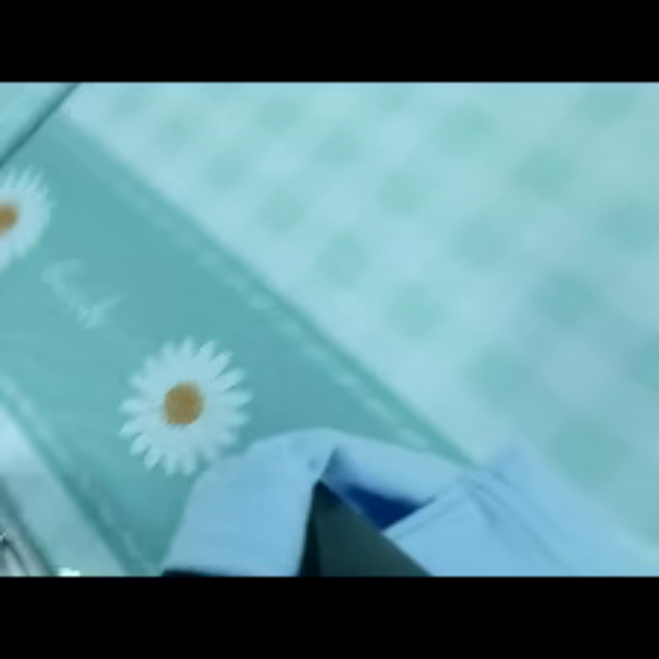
> How far apart are the point at <195, 330> and the point at <175, 245> in real space, point to point, in centimetres? Return JSON.
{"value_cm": 9.1}
> How far apart are the point at <481, 389> and the point at <554, 366> in real space, point to point, in centimetres? Return JSON.
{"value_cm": 5.3}
> How far apart are the point at <328, 163> and the point at <557, 275> in real space, point to point, in centimetres? Return JSON.
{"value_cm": 22.0}
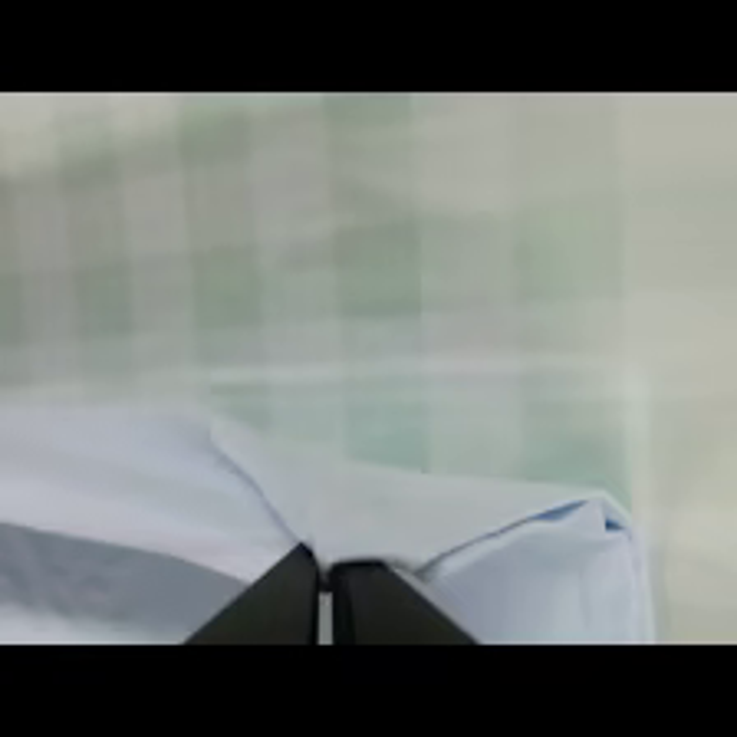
> How far apart are the point at <458, 416> and the point at <297, 301> in real space, point to point, in centimetres? Return JSON.
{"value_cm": 9.0}
> How far apart are the point at <179, 317> and the point at <419, 271> in real space, point to point, in centimetres? Return JSON.
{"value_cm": 12.6}
> How far apart are the point at <205, 330> and the point at <419, 133> in real space, point to point, in centimetres? Return JSON.
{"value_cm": 13.5}
